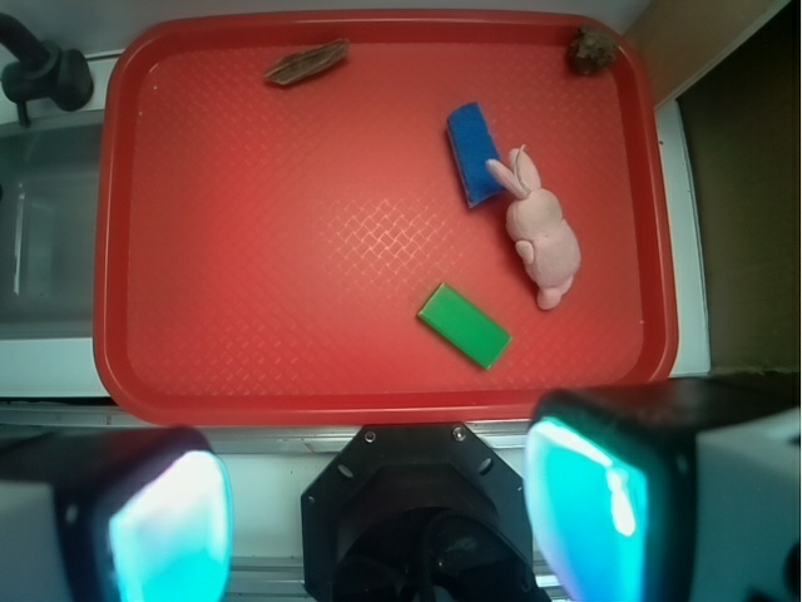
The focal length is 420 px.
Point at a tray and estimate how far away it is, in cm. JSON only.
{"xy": [277, 251], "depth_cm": 29.5}
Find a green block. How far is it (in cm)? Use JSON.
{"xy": [464, 324], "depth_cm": 28.6}
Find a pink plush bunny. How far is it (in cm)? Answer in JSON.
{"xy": [541, 240], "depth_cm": 27.2}
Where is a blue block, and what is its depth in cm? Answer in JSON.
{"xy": [473, 153], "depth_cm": 29.4}
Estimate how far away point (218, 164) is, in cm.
29.8
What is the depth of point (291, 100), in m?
0.30
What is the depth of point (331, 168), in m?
0.30
